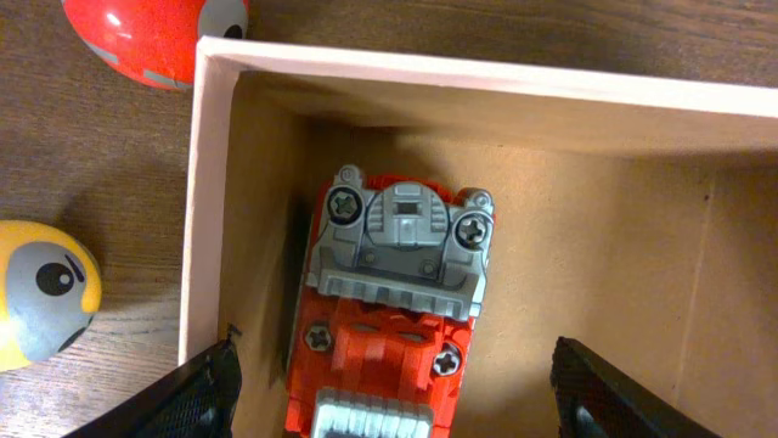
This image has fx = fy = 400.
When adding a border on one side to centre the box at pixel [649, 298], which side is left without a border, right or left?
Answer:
left
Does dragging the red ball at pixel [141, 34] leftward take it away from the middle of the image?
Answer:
yes
